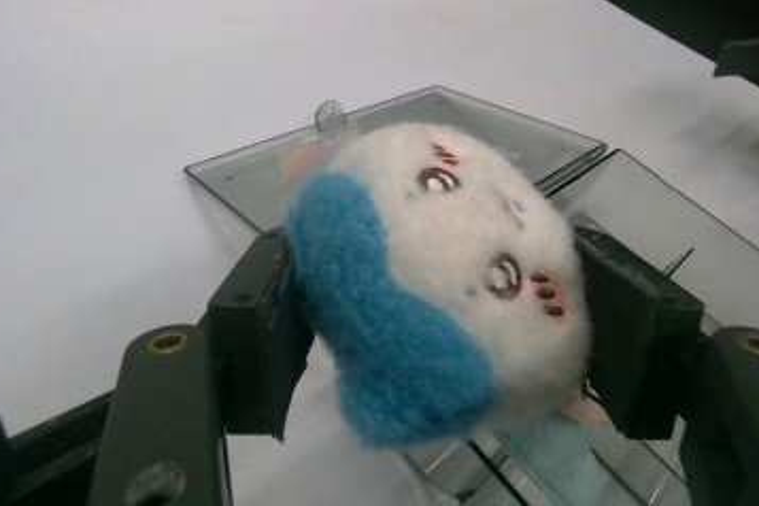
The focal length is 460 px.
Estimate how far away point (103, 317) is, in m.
0.172
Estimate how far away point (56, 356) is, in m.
0.160
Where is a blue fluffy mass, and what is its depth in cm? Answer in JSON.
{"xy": [417, 385], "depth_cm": 7.1}
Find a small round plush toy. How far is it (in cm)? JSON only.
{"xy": [436, 266], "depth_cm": 6.9}
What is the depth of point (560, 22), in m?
0.456
